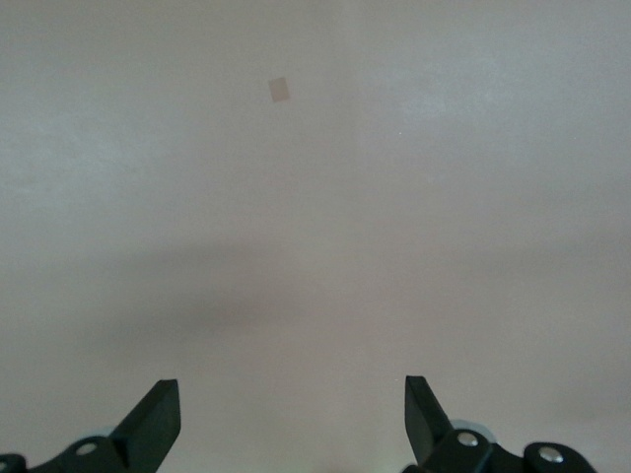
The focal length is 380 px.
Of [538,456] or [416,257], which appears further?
[416,257]

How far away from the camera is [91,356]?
23.27 inches

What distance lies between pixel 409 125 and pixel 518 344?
14.84 inches

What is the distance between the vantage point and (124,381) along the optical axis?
0.60 m

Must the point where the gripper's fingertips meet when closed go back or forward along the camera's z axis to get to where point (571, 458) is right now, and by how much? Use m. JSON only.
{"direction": "back", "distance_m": 0.072}

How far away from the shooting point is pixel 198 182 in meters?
0.54

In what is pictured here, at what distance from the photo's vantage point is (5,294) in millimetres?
569

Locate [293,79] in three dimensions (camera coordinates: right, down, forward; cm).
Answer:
(-3.4, -21.6, 50.9)

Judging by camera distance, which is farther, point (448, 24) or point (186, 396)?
point (186, 396)

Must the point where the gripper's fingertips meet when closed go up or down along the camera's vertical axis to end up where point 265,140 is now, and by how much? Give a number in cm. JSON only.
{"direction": "up", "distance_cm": 20.0}

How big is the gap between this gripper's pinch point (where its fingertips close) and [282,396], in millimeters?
484

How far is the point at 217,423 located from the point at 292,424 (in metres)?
0.12

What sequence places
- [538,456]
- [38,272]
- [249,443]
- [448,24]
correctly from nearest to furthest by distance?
[538,456]
[448,24]
[38,272]
[249,443]

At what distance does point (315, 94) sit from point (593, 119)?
0.38 meters

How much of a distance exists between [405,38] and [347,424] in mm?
582

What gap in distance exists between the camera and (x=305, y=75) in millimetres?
509

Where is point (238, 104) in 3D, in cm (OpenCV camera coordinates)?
(-10.9, -18.4, 51.6)

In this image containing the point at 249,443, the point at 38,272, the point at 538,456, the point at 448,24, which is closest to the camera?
the point at 538,456

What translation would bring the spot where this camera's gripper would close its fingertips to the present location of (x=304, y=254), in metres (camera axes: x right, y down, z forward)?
(-0.011, -0.042, 0.396)

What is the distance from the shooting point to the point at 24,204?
541 mm

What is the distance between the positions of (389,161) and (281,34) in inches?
8.66

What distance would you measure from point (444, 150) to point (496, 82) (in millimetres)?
111

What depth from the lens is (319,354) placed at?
1.948 ft

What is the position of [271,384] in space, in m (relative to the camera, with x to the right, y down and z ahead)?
(-0.074, 0.228, 0.604)

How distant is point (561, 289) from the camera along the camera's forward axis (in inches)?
22.58

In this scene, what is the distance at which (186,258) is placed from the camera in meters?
0.56

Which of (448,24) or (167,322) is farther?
(167,322)
